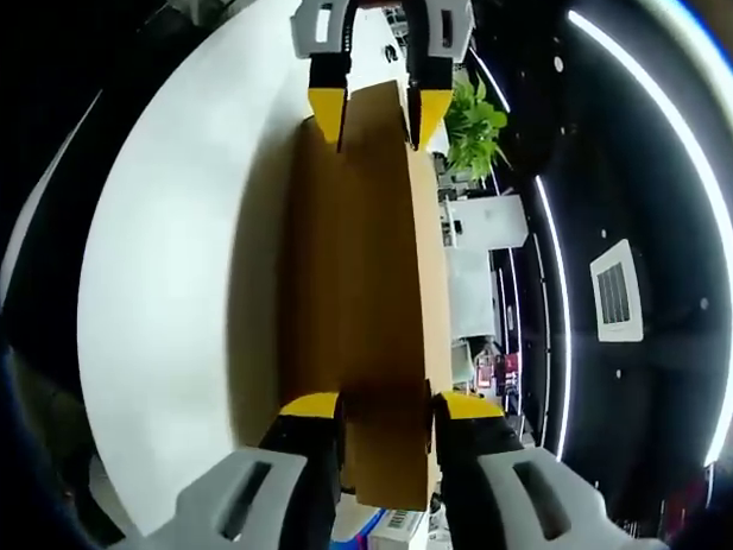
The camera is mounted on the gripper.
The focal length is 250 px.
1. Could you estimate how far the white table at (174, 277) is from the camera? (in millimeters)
94 millimetres
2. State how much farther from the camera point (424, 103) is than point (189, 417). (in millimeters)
40 millimetres
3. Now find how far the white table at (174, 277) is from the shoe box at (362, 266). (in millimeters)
97 millimetres
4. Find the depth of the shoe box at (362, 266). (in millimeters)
126 millimetres
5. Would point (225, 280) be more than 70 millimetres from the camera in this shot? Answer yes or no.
yes
